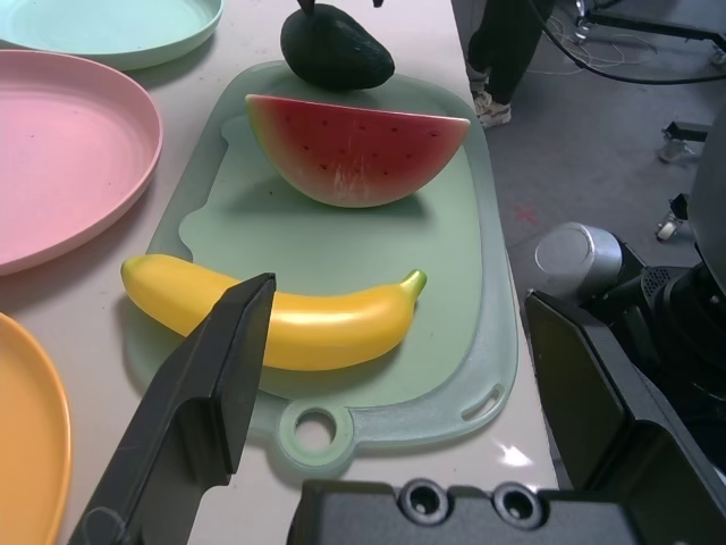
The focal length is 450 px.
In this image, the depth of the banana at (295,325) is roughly 20.4 centimetres.
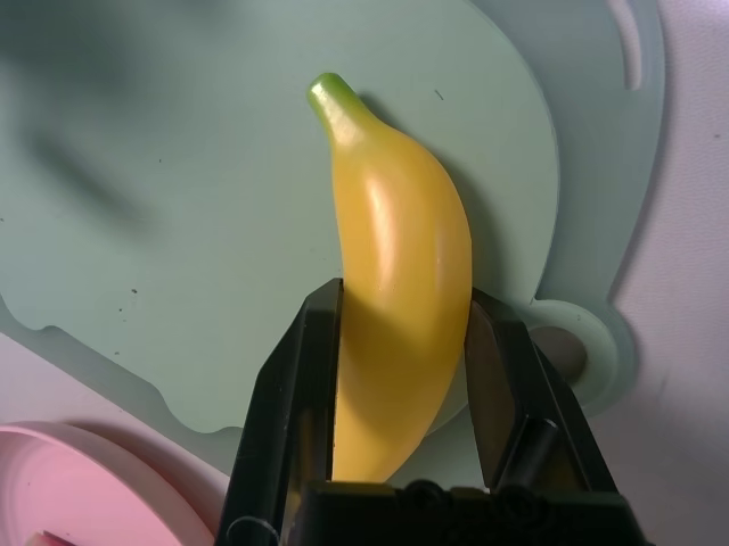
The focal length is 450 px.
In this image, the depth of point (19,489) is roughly 25.2 centimetres.
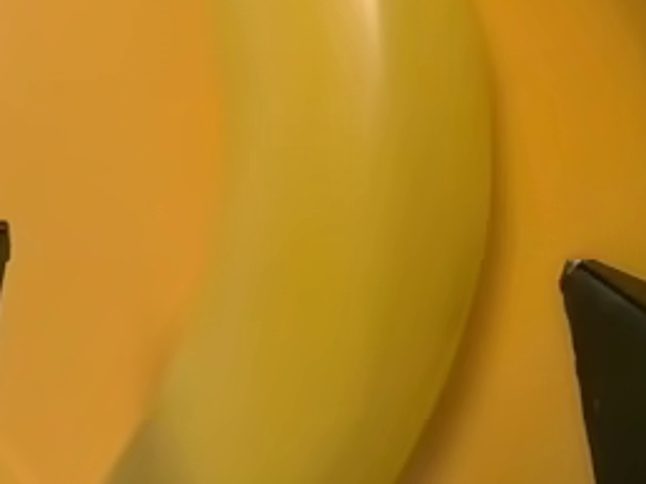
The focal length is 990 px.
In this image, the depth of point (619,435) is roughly 11.3 centimetres.
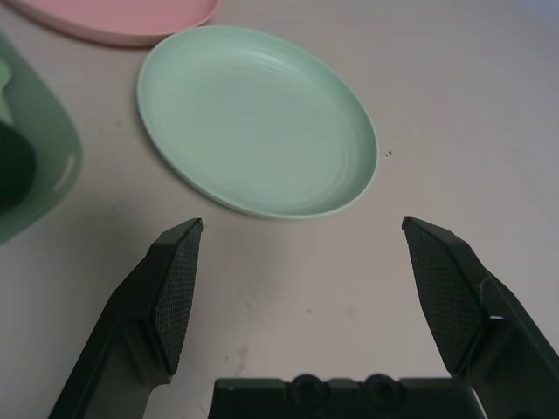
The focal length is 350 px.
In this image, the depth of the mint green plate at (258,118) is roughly 27.5 centimetres.
